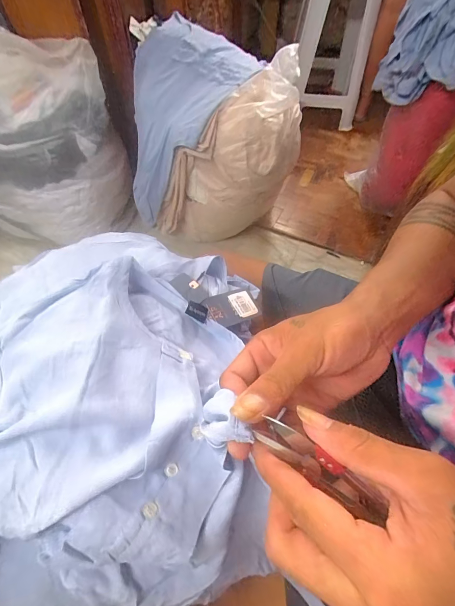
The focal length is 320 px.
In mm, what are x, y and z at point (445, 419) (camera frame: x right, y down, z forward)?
(183, 98, 269)

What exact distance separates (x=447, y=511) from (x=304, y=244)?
4.130 feet

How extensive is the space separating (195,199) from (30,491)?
1.002m

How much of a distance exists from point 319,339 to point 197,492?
15.8 centimetres

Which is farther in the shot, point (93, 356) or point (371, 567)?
point (93, 356)

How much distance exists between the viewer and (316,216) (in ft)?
4.695

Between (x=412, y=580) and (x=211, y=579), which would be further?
(x=211, y=579)

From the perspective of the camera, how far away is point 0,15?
3.416 feet

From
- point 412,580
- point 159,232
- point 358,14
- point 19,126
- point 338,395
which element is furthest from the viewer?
point 358,14

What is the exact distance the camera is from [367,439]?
17.2cm

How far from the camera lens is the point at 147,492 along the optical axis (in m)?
0.246

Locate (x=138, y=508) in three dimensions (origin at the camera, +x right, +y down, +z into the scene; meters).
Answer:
(-0.066, 0.153, 0.239)

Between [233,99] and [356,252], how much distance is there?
2.403 ft

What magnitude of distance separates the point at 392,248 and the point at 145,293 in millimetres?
266

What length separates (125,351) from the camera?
0.282 m

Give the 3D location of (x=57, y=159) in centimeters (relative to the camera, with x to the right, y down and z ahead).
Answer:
(-50.8, -43.0, 95.7)

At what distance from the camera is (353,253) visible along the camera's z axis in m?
1.287

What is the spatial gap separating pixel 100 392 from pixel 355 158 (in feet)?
5.633

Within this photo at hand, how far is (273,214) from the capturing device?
1408 millimetres

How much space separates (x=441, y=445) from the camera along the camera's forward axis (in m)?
0.280

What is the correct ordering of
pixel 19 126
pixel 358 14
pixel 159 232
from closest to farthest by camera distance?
1. pixel 19 126
2. pixel 159 232
3. pixel 358 14

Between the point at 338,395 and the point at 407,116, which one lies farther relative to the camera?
the point at 407,116

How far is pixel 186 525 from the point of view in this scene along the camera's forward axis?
0.808ft
